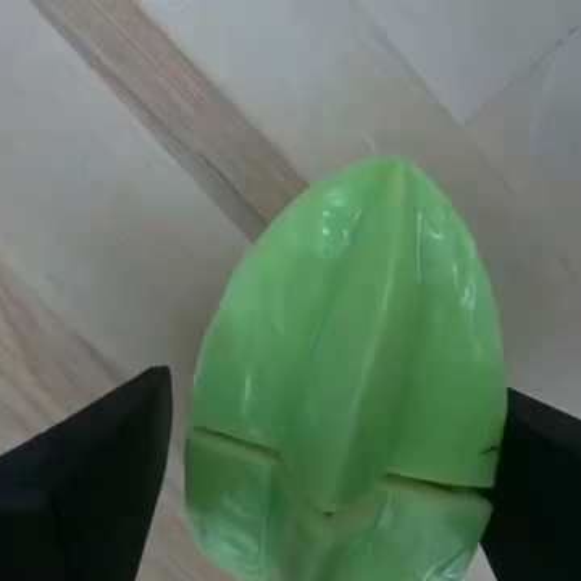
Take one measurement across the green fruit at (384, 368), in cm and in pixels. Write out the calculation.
Physical size ≈ 4.8 cm
Opposite edges: (197, 368), (504, 368)
Size in pixels = 504 - 197 = 307 px
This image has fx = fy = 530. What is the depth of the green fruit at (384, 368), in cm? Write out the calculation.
Depth = focal length × physical size / size in pixels = 530 × 4.8 / 307 = 8.3 cm
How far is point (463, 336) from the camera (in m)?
0.077
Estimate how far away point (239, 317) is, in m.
0.084
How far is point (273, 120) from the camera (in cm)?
9.5
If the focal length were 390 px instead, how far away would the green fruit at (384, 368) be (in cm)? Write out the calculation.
Depth = focal length × physical size / size in pixels = 390 × 4.8 / 307 = 6.1 cm
